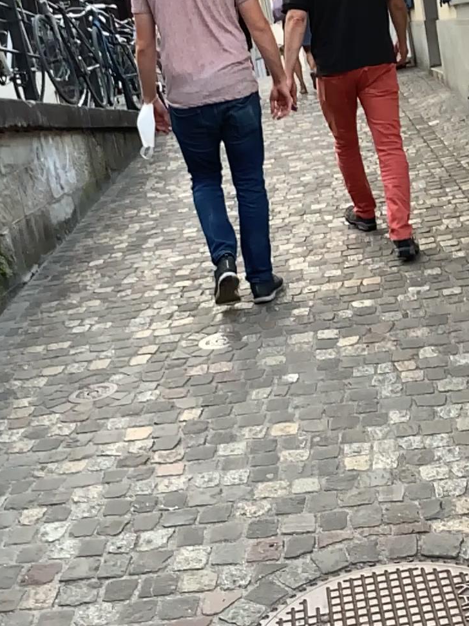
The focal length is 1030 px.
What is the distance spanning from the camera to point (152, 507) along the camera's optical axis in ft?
10.1

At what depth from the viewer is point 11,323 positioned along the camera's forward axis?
502cm

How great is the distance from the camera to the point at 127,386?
4.02 metres

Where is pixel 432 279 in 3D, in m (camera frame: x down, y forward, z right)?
(-0.15, 4.54, 0.88)

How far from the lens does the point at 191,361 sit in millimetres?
4136

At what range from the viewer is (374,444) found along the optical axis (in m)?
3.18

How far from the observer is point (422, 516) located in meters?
2.74

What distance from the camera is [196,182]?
15.1 ft

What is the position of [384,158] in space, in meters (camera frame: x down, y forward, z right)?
(-0.73, 4.85, 0.71)

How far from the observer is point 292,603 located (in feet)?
8.20

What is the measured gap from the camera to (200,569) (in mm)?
2707
